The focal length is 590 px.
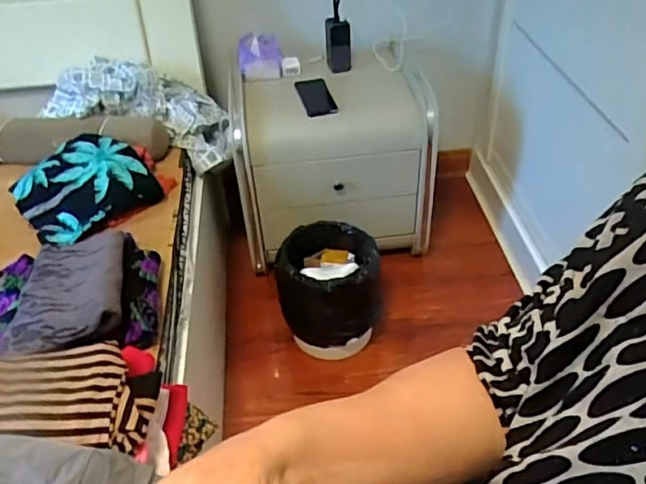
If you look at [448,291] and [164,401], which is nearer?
[164,401]

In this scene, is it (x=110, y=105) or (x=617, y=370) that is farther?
(x=110, y=105)

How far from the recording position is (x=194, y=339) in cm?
178.0

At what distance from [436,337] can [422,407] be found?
4.008ft

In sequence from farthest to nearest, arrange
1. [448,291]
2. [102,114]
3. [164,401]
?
[448,291] > [102,114] > [164,401]

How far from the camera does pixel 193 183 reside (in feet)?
4.53

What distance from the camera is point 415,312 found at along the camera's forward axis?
1545 millimetres

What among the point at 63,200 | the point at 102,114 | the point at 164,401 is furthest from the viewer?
the point at 102,114

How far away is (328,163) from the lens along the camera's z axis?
1.46 metres

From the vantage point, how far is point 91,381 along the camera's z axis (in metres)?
0.70

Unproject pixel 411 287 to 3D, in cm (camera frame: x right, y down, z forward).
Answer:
(23.5, 12.2, 155.5)

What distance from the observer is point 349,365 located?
4.714ft

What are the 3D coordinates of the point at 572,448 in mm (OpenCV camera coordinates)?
(121, 100, 284)

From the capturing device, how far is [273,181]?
4.635 feet

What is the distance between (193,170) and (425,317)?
27.83 inches

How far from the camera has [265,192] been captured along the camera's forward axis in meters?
1.43

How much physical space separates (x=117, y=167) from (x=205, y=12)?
0.49 metres

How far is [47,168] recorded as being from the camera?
121.6cm

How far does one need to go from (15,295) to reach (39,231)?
0.21 metres

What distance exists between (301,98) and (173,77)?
1.122ft

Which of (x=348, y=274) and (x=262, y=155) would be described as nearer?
(x=348, y=274)

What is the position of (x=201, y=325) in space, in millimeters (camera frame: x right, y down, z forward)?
(-369, 252, 1771)

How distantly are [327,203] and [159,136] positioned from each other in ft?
1.45
